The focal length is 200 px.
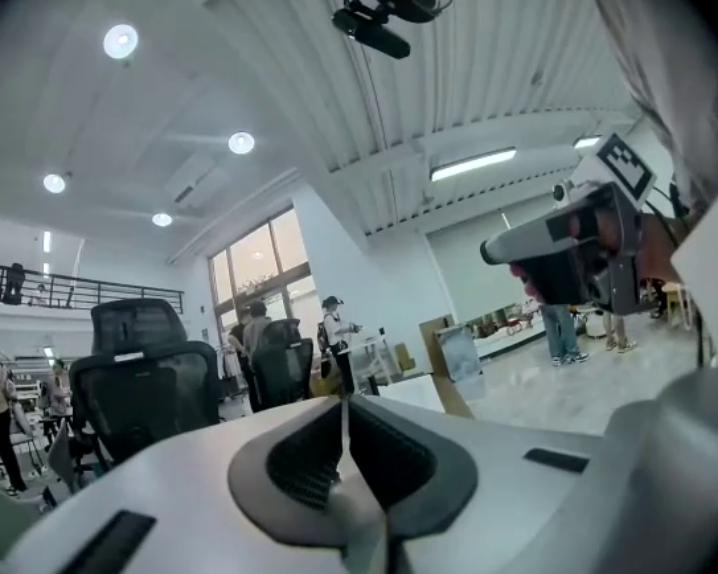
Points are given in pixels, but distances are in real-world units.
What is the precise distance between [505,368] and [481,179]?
304.2cm

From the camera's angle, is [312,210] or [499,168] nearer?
[499,168]

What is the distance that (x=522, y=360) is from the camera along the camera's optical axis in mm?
2343

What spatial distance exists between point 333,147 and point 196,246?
15.047 feet

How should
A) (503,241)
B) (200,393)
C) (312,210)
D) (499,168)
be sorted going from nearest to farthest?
1. (503,241)
2. (200,393)
3. (499,168)
4. (312,210)

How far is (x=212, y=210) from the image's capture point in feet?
12.859

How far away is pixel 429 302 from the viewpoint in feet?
11.509

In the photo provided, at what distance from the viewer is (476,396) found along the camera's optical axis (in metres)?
1.915

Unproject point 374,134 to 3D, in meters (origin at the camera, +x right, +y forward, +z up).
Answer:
(0.167, 1.641, 1.431)

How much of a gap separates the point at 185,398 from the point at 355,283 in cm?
336.8

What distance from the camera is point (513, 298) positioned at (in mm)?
3280

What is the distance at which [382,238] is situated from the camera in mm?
3783

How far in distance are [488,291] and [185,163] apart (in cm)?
607.0

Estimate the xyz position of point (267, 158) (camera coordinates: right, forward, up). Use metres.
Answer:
(-1.751, 3.387, 2.602)

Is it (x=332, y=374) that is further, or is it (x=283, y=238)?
(x=283, y=238)

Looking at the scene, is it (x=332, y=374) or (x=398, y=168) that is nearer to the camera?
(x=398, y=168)

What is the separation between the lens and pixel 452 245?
3602mm

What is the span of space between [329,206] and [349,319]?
208.8 cm

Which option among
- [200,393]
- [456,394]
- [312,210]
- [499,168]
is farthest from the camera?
[312,210]

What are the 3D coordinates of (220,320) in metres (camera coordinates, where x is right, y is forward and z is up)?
(-3.367, 4.143, -0.779)

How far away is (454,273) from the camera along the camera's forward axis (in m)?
3.536

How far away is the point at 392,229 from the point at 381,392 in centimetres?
318.0

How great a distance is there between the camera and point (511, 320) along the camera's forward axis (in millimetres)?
3214
